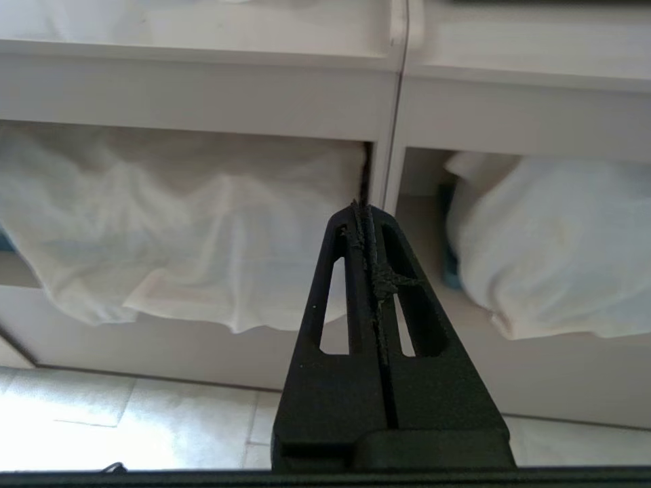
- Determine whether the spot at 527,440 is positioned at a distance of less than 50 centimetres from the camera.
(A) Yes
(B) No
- (B)
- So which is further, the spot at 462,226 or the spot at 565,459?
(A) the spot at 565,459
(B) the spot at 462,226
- (A)
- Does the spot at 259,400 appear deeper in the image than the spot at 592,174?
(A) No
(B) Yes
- (B)
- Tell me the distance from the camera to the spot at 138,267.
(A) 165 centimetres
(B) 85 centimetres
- (B)
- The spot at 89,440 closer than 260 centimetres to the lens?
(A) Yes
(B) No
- (A)
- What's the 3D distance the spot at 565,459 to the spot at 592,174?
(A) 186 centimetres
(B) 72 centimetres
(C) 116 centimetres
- (B)
